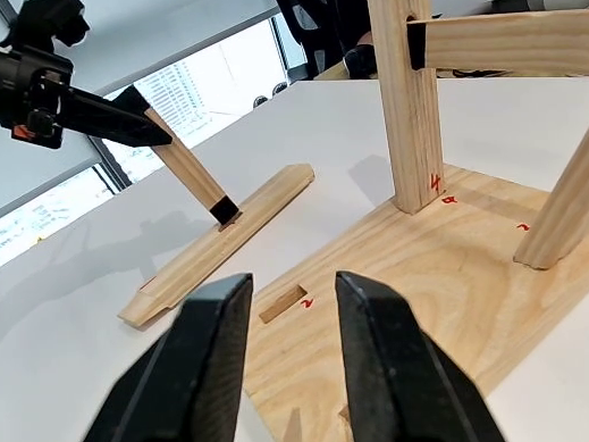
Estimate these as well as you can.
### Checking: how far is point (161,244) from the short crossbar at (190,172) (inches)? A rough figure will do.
A string stretched from point (161,244) to the short crossbar at (190,172) would measure 5 inches.

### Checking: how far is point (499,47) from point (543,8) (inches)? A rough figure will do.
A string stretched from point (499,47) to point (543,8) would measure 16 inches.

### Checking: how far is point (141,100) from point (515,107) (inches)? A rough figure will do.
A string stretched from point (141,100) to point (515,107) would measure 15 inches.

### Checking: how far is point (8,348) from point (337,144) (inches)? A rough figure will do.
A string stretched from point (8,348) to point (337,144) would measure 16 inches.

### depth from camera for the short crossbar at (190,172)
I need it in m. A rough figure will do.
The camera sees the short crossbar at (190,172) at a depth of 0.31 metres.

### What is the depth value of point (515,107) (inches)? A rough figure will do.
Seen from the camera, point (515,107) lies at a depth of 15 inches.

